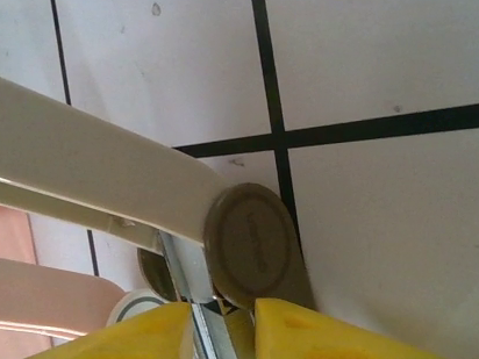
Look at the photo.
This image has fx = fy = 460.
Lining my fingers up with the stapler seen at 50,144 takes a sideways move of 1.1 inches left.
